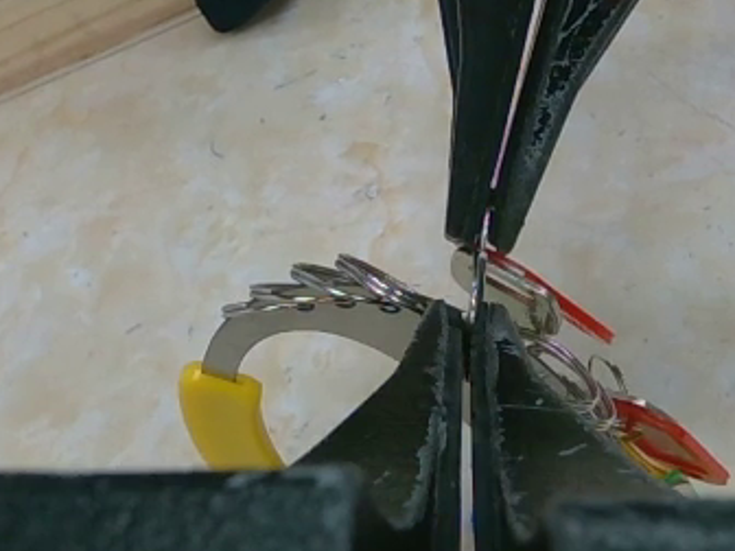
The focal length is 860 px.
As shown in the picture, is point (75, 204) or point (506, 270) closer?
point (506, 270)

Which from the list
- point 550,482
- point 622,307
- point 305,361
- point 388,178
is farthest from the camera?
point 388,178

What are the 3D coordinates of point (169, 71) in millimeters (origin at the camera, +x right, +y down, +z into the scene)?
(-112, -118, 498)

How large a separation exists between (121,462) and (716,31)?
1.001 feet

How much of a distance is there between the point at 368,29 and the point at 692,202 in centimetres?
21.3

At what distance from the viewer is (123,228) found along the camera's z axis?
1.412 ft

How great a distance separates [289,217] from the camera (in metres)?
0.39

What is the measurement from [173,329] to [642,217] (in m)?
0.20

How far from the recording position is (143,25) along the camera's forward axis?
522 millimetres

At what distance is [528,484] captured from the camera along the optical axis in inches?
3.08

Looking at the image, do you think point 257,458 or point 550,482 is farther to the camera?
point 257,458

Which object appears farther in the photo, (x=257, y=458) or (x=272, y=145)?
(x=272, y=145)

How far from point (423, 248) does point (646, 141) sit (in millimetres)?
101

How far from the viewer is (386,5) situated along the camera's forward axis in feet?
1.50

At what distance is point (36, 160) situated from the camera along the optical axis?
49.5 centimetres

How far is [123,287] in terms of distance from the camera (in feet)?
1.33

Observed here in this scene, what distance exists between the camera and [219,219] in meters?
0.41

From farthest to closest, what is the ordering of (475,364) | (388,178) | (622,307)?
1. (388,178)
2. (622,307)
3. (475,364)

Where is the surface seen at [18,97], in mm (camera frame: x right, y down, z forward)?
(-213, -110, 543)

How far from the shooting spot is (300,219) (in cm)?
38.7

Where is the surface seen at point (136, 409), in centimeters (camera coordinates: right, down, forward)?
(-9.1, 5.3, 36.0)

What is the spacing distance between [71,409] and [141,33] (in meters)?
0.25

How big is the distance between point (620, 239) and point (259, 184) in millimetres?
177
